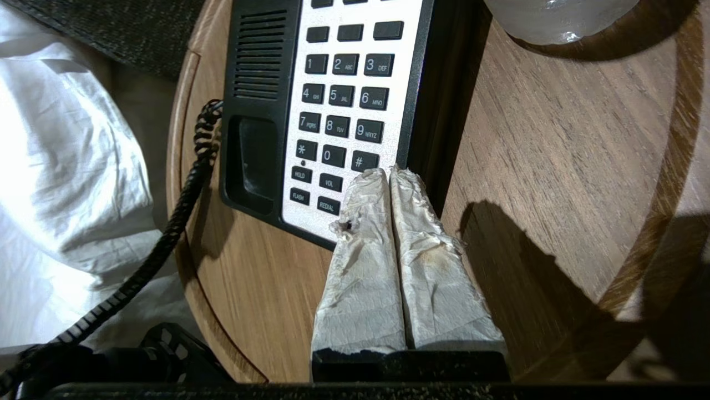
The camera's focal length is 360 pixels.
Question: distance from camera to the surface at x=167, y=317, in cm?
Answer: The surface at x=167, y=317 sits about 62.5 cm away.

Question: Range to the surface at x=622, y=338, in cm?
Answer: 13.3 cm.

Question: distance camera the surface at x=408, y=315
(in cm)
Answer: Looks like 7.7 cm.

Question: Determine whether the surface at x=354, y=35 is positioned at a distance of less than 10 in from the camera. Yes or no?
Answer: yes

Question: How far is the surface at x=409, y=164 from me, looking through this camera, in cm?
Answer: 15.8 cm, roughly.

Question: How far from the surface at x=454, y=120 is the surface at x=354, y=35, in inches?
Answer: Roughly 2.5 in.

